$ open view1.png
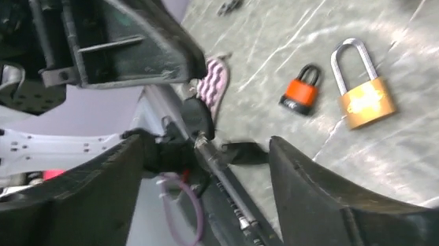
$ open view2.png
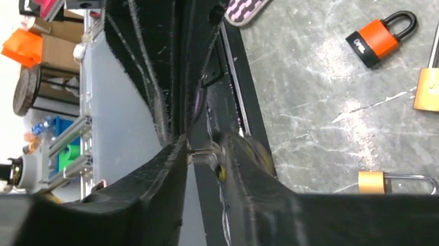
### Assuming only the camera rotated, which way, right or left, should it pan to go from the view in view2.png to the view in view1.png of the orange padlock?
right

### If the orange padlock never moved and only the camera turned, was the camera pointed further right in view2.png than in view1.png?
no

